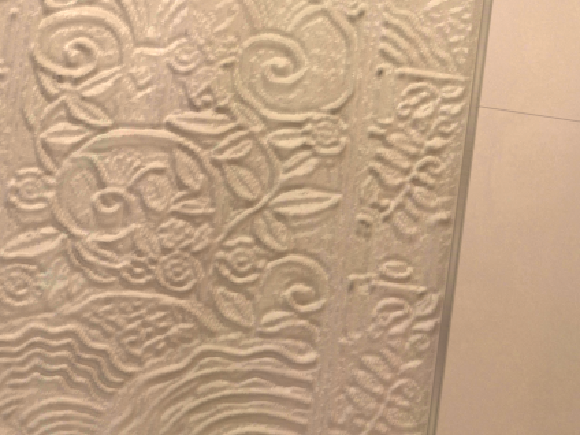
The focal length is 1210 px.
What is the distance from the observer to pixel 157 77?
2271 millimetres

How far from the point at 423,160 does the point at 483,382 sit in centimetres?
43

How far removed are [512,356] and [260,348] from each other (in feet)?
1.51

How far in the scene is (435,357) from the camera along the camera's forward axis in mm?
2239

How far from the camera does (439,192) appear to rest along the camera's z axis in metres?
2.28

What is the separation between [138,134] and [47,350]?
0.43m

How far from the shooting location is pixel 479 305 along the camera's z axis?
2.23 m

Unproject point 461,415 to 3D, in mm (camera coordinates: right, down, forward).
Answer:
(312, 359, 2201)

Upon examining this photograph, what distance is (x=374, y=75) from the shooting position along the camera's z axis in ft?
7.54

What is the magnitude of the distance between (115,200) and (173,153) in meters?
0.14

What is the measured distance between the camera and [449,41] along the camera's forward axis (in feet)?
7.59

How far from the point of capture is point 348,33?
2.30 metres

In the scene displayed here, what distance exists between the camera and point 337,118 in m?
2.28

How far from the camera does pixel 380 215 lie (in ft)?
7.44

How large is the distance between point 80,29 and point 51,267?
1.47 ft

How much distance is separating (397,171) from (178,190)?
41cm

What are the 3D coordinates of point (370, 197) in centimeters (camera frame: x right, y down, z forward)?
(15, -4, 227)

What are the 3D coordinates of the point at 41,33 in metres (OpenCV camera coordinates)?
(-0.46, -0.34, 2.27)
